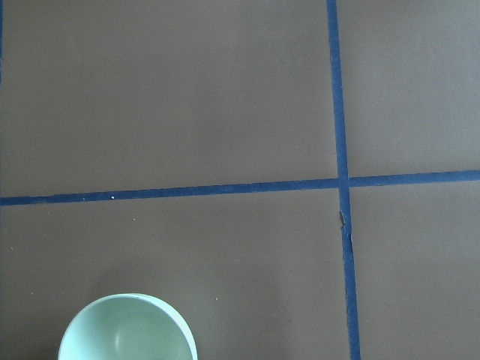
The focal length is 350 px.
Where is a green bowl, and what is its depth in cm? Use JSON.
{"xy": [122, 326], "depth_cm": 36.7}
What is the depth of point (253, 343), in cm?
36.0
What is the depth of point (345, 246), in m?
0.35
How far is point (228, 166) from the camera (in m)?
0.37
